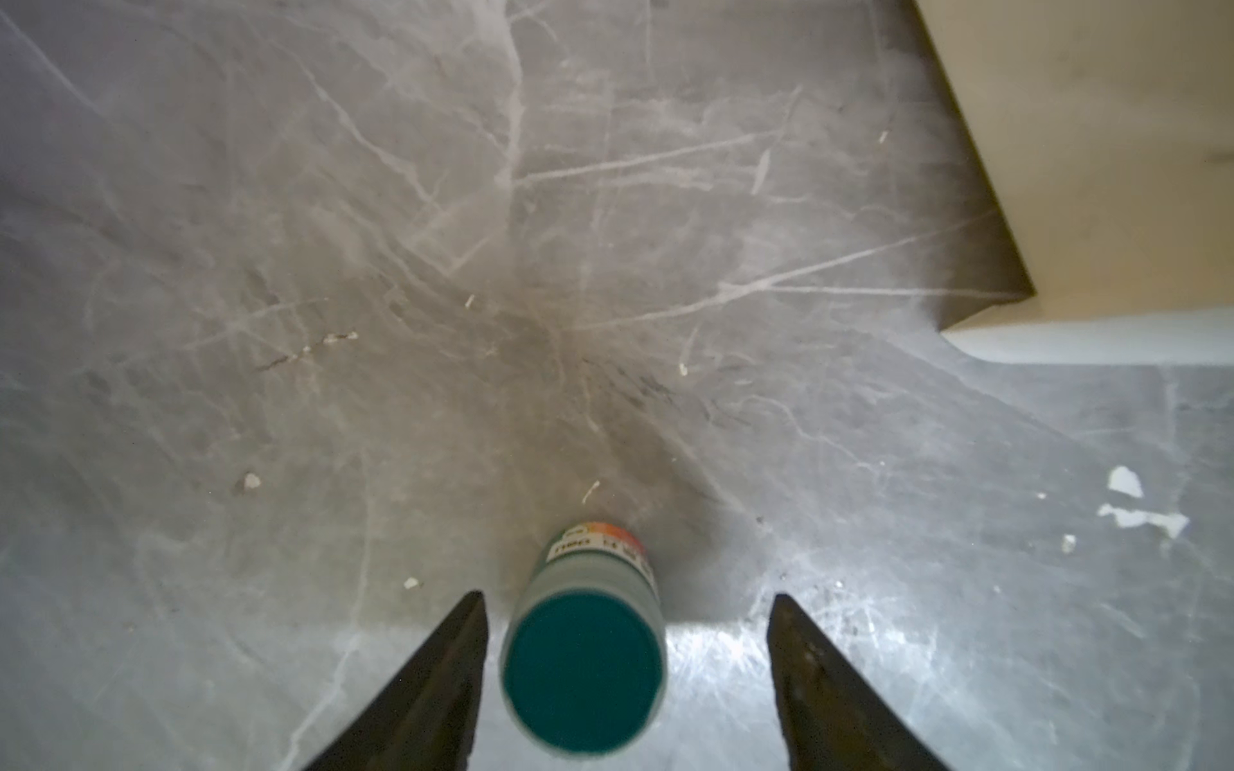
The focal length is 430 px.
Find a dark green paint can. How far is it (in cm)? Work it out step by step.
Location: (585, 667)
Edge pixels: (504, 638), (665, 638)
Size in pixels = 665 - 504 = 161 px
True size ≈ 3.3 cm
Depth = focal length × true size / size in pixels = 430 × 3.3 / 161 = 8.8 cm
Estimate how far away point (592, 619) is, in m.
0.088
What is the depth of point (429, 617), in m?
0.118
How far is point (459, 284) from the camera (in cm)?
11.6
